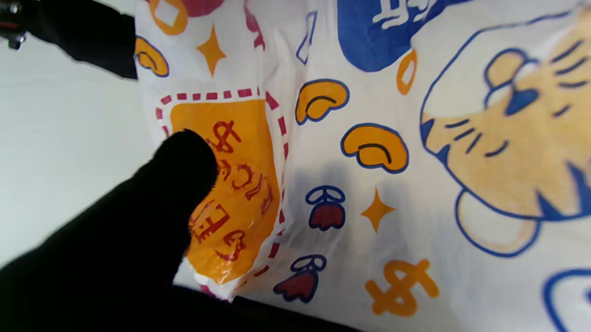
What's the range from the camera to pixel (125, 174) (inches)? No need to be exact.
Pixel (125, 174) sits about 28 inches away.
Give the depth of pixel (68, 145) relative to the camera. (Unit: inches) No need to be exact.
Its depth is about 26 inches.
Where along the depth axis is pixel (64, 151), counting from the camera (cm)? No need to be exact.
Looks like 65 centimetres.
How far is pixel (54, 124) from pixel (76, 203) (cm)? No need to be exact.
Close to 21 centimetres.
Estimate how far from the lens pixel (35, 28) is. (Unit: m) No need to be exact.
Approximately 0.23 metres.
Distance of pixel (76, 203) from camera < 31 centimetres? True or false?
False
